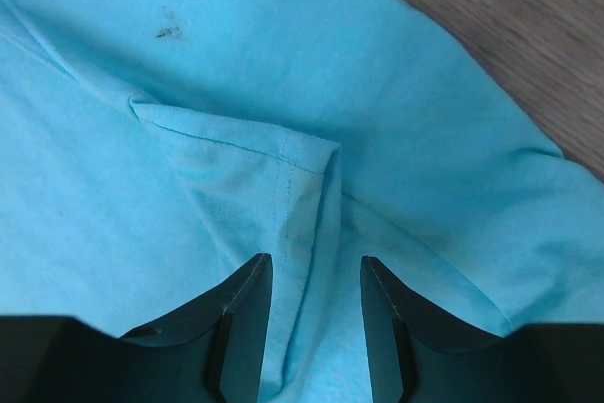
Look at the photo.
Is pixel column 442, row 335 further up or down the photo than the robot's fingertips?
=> down
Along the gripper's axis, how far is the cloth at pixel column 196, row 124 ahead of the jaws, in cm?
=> 3.8 cm
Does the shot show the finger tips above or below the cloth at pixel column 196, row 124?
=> below
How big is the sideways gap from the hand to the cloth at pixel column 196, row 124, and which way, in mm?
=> left by 44 mm
